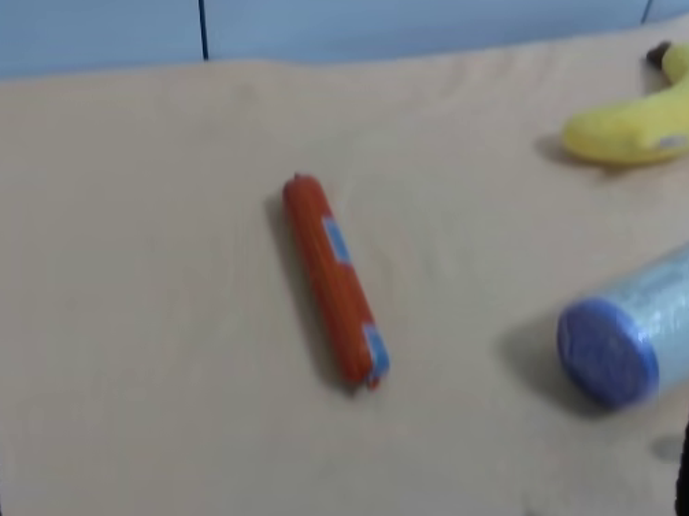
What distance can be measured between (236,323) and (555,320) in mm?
189

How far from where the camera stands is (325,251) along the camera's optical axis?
495 millimetres

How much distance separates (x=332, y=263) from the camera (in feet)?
1.603

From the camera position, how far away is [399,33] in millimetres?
719

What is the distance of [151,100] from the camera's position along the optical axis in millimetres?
628

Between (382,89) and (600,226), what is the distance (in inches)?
7.97

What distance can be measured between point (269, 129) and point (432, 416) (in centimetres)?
26.4

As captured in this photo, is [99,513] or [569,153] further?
[569,153]

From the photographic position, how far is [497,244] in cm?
54.5

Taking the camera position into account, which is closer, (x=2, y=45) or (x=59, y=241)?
(x=59, y=241)

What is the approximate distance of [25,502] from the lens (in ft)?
1.306

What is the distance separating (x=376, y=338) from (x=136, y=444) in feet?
0.451

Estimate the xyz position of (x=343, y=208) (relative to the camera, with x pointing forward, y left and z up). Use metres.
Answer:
(0.559, 0.001, 0.033)

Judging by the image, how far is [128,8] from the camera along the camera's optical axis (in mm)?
637

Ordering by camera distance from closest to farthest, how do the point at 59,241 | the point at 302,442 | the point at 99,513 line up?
the point at 99,513 < the point at 302,442 < the point at 59,241

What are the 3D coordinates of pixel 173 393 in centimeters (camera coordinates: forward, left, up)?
(44.7, 9.2, -7.3)

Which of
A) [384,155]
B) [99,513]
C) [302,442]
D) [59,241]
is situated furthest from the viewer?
[384,155]

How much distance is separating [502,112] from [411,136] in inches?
3.10

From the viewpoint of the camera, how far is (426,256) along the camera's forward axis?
20.99 inches

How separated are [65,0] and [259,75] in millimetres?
153

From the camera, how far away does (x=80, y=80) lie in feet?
2.099

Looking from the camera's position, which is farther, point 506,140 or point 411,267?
point 506,140

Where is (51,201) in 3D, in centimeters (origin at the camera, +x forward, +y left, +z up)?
(54.3, 19.2, 3.7)
